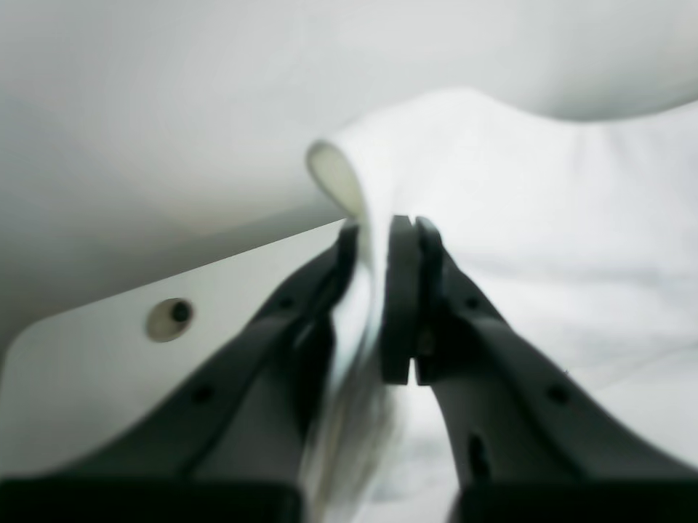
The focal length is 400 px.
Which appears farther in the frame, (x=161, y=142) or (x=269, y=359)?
(x=161, y=142)

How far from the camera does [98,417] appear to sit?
0.49 meters

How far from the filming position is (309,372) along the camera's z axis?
88mm

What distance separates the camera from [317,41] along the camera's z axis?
1.590 ft

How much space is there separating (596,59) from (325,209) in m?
0.48

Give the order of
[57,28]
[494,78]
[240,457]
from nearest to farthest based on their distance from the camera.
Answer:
[240,457] → [57,28] → [494,78]

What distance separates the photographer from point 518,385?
61 mm

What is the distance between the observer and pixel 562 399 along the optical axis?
0.196ft

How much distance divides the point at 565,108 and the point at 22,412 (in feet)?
2.88

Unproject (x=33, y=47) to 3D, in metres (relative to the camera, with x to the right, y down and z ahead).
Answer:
(-0.327, -0.223, 0.440)

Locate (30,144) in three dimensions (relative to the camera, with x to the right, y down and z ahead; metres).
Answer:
(-0.384, -0.142, 0.513)

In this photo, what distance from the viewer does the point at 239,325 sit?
530 mm

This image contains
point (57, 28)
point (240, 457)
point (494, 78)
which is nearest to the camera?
point (240, 457)

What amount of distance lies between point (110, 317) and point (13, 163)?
8.81 inches

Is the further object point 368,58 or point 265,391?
point 368,58

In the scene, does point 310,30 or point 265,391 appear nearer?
point 265,391

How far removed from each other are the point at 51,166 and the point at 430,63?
1.684 feet

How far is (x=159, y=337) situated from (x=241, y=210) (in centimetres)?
22.5

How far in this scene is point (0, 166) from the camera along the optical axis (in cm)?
52.7

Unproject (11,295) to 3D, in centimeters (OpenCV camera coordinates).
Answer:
(-54.0, 5.5, 68.0)

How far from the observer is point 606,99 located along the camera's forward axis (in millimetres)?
623

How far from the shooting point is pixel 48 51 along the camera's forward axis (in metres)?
0.45

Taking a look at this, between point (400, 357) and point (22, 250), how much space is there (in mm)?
721
